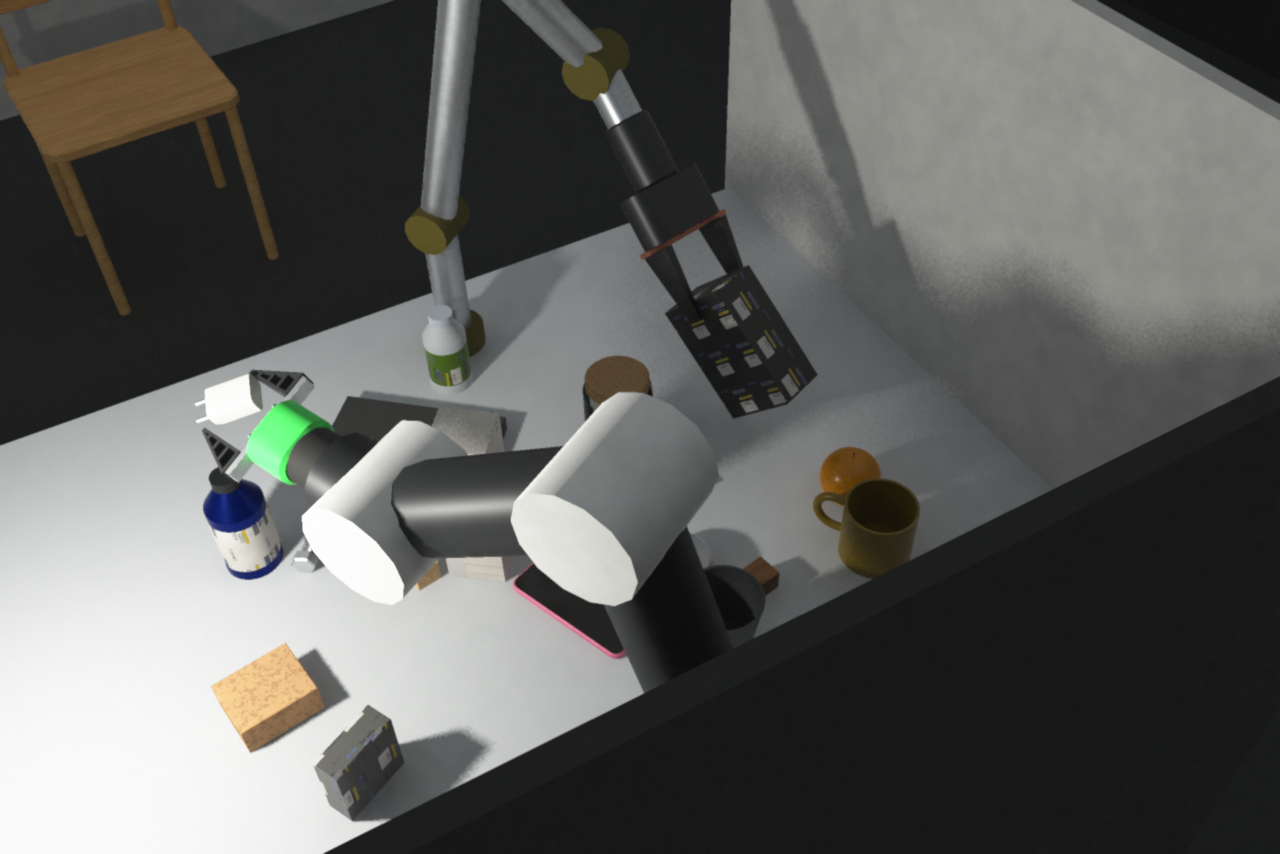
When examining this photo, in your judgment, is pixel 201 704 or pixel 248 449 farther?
pixel 201 704

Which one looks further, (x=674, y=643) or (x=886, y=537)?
(x=886, y=537)

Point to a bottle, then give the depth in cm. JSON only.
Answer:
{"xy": [242, 527], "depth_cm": 133.3}

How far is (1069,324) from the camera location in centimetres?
133.0

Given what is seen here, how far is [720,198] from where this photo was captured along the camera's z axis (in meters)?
1.882

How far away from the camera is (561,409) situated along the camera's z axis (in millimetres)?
1572

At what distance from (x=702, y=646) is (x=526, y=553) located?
154 millimetres

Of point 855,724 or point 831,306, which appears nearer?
point 855,724

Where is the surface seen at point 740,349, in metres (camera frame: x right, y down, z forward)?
(0.113, -0.087, 1.401)

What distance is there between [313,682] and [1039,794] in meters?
0.700

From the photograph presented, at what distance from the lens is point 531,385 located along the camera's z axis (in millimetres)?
1604

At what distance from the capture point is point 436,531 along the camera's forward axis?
38.54 inches

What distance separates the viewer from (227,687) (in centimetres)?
125.1

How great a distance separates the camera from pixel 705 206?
1.417 meters

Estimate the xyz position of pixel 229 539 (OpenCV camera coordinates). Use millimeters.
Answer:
(-444, 122, 1342)

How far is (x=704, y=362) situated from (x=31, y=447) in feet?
2.766

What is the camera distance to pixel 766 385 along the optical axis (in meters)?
1.408

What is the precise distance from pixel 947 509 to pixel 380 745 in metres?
0.692
